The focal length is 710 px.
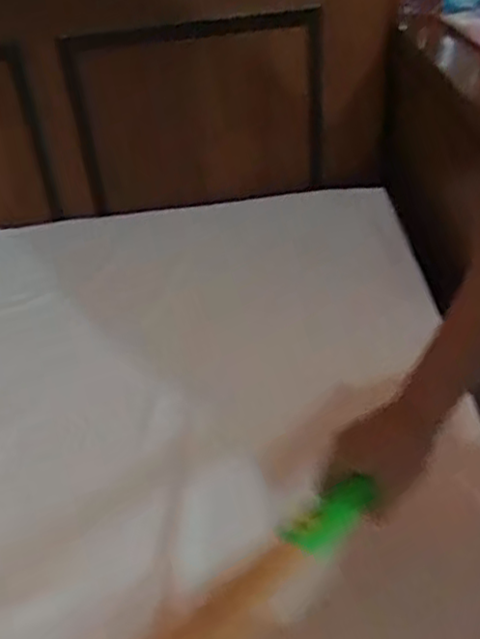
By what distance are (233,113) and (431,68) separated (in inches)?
12.49

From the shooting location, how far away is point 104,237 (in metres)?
1.140

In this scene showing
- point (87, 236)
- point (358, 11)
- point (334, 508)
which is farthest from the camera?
point (87, 236)

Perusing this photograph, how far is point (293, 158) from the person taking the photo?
1.175 m

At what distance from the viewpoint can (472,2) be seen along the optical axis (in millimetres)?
1010

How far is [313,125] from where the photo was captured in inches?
45.80

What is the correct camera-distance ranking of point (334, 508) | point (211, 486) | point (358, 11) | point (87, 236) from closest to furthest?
point (334, 508)
point (211, 486)
point (358, 11)
point (87, 236)

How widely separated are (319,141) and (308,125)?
0.103 ft

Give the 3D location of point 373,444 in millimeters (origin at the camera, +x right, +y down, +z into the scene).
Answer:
(109, 102, 586)

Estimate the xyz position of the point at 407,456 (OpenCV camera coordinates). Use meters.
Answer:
(0.137, 0.112, 0.587)

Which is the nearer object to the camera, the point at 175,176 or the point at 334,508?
the point at 334,508

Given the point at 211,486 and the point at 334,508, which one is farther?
the point at 211,486

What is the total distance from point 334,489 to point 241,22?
0.686 metres

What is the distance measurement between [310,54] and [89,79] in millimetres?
340

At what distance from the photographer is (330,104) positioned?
113.3cm

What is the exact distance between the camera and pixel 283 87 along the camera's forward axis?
1.080 metres

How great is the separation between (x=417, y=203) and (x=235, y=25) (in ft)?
1.242

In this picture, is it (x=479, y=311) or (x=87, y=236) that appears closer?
(x=479, y=311)

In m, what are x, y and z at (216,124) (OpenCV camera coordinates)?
(-0.035, -0.293, 1.053)

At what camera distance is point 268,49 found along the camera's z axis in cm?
101.0

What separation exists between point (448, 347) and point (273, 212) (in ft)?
1.981

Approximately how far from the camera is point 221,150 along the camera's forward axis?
1.095m

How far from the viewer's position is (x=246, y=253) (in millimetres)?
1071
